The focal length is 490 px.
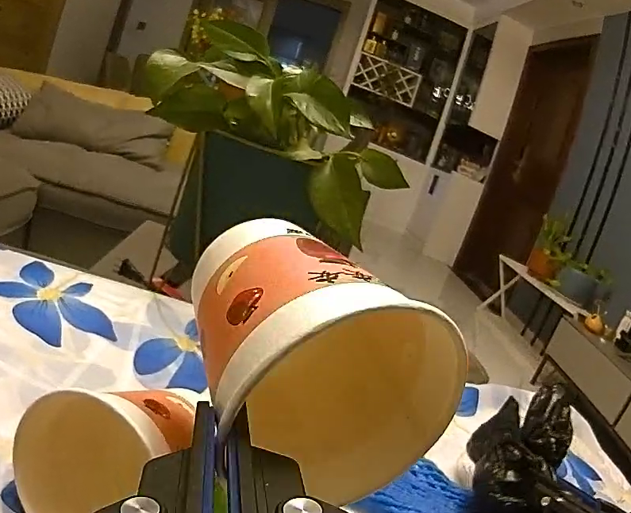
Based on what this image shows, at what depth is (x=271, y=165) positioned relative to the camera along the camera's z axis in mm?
455

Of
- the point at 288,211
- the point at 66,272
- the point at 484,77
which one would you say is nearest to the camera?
the point at 66,272

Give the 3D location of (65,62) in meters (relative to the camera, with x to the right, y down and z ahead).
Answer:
(-1.790, -1.511, 3.075)

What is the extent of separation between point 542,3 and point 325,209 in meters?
3.971

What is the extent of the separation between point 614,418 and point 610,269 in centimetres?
109.4

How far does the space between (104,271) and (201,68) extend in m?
0.458

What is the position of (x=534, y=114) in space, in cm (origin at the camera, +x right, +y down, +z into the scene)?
(192.1, -122.4, 375.6)

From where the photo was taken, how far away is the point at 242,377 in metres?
0.099

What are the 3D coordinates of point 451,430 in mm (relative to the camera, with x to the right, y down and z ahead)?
(112, 133, 356)

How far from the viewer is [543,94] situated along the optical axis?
3.661m

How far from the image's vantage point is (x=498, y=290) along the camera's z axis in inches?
133.37

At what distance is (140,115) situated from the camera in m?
1.859

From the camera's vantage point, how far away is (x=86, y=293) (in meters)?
0.339

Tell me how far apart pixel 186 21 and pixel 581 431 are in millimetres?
5064

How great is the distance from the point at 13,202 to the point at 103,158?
1.502ft

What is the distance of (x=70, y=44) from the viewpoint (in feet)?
10.019

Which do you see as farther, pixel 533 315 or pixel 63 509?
pixel 533 315

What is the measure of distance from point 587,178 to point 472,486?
10.331ft

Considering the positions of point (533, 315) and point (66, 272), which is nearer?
point (66, 272)

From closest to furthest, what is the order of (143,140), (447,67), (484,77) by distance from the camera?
1. (143,140)
2. (484,77)
3. (447,67)

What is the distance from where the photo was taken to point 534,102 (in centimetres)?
378.1

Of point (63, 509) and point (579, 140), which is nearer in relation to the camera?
point (63, 509)

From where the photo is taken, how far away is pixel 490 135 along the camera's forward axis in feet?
13.839
